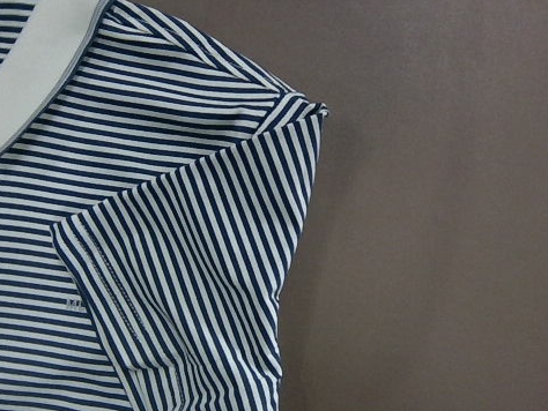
Question: Estimate the distance between the camera and the point at (280, 403). Use cm. Roughly is fine. Leave out the unit.
Answer: 29

Question: The point at (279, 266) — depth? Use cm. Roughly is fine. Leave out the unit.
Answer: 28

Question: how far away is the point at (232, 99) from the camera in this shot
Use cm. Roughly is fine. Leave out the unit.
Answer: 29

